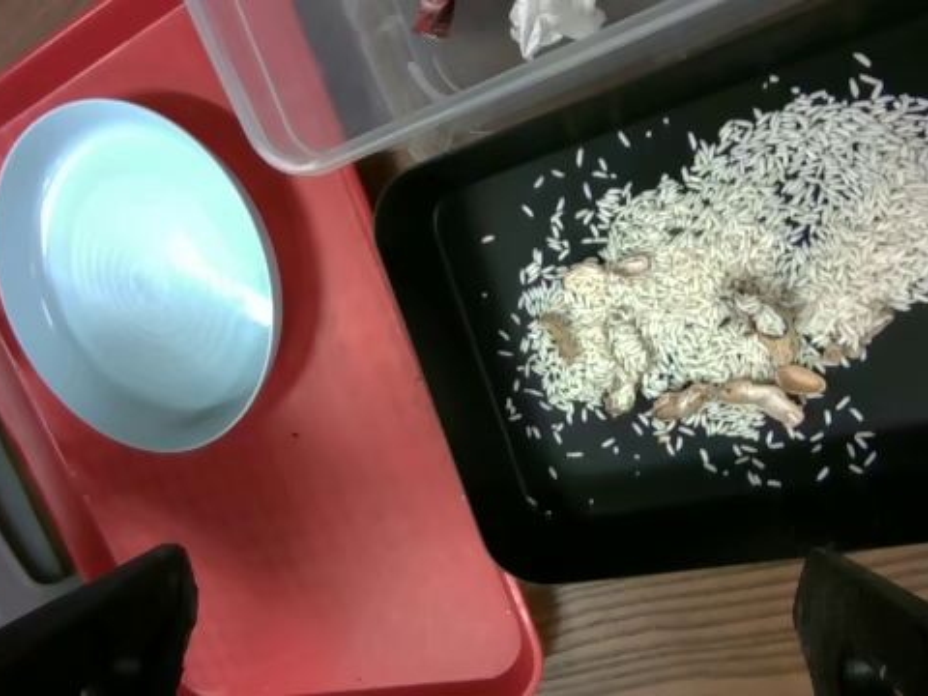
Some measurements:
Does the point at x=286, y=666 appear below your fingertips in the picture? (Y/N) Y.
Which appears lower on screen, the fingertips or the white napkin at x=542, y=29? The fingertips are lower in the picture.
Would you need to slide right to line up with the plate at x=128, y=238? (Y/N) N.
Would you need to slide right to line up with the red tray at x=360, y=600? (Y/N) N.
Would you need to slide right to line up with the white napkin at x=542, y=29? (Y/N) Y.
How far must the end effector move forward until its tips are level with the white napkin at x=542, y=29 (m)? The forward distance from the fingertips along the gripper's axis to the white napkin at x=542, y=29 is 0.178 metres.
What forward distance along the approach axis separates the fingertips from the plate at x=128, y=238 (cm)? For the fingertips to be even with the plate at x=128, y=238, the arm must advance 25.8 centimetres.
